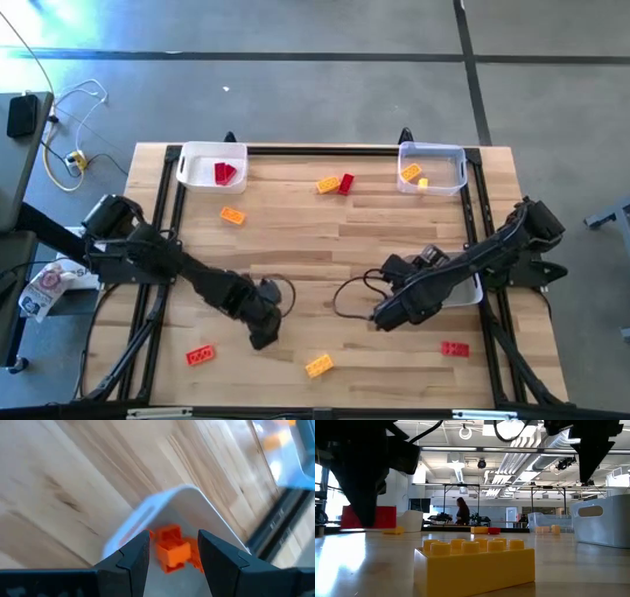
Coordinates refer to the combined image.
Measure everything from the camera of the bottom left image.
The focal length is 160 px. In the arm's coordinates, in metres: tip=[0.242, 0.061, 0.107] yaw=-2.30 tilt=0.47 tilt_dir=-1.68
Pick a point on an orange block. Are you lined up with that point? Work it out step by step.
Orange block: at (172, 550)
Going straight down, the gripper lands at: (137, 516)
Offset right in the image ≈ 0.032 m
Offset up in the image ≈ -0.037 m
Image right, in the arm's axes = (cos(yaw), sin(yaw)) = (cos(-2.30), sin(-2.30)) = (-0.666, -0.746)
Image up, in the arm's axes = (-sin(yaw), cos(yaw)) = (0.746, -0.666)
Move = offset right × image right + offset up × image up = 0.032 × (-0.666, -0.746) + (-0.037) × (0.746, -0.666) = (-0.049, 0.001) m
New position = tip + move = (0.242, 0.061) + (-0.049, 0.001) = (0.193, 0.062) m
Distance to move = √((-0.049)² + 0.001²) = 0.049 m
Lined up (within 0.02 m)? 0.049 ≥ 0.02, so no
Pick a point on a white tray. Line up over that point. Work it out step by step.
White tray: at (162, 504)
Going straight down, the gripper lands at: (137, 516)
Offset right in the image ≈ 0.008 m
Offset up in the image ≈ 0.019 m
Image right, in the arm's axes = (cos(yaw), sin(yaw)) = (cos(-2.30), sin(-2.30)) = (-0.666, -0.746)
Image up, in the arm's axes = (-sin(yaw), cos(yaw)) = (0.746, -0.666)
Move = offset right × image right + offset up × image up = 0.008 × (-0.666, -0.746) + 0.019 × (0.746, -0.666) = (0.009, -0.019) m
New position = tip + move = (0.242, 0.061) + (0.009, -0.019) = (0.251, 0.042) m
Distance to move = √(0.009² + (-0.019)²) = 0.021 m
Already lined up (within 0.02 m)? 0.021 ≥ 0.02, so no
